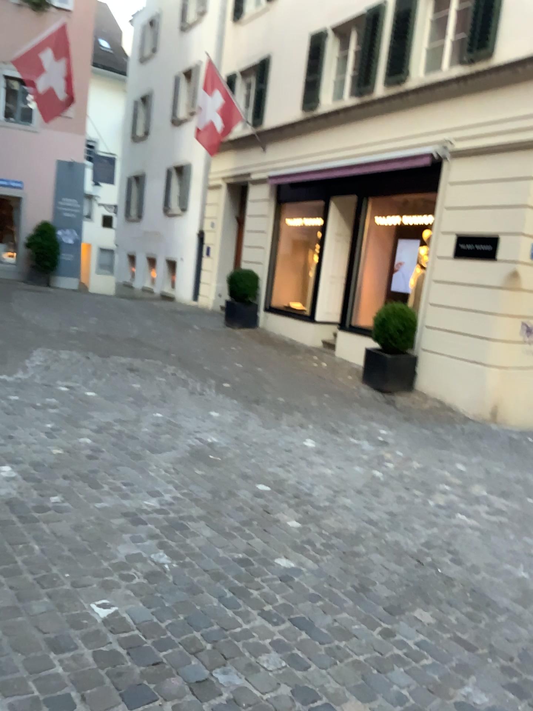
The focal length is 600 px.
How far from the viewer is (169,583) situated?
2.50 metres

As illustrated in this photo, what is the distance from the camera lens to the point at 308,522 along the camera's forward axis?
11.6 feet

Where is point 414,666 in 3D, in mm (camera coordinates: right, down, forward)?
(567, 1221, 2279)

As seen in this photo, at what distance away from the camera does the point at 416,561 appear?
10.8 feet

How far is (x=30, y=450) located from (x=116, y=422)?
3.49 ft

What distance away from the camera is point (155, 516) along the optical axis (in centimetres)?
316

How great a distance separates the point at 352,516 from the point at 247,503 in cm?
69

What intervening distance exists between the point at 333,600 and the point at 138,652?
97 cm

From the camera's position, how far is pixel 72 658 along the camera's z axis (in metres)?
1.94

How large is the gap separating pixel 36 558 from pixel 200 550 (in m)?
0.76

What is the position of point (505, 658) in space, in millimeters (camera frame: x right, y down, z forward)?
(999, 1293, 2480)

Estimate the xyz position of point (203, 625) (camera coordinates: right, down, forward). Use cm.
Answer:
(-24, 105, 225)

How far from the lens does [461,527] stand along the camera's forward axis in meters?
3.97

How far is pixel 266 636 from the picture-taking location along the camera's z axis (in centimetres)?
226

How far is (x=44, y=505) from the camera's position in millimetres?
3006

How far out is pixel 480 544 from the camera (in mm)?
3748
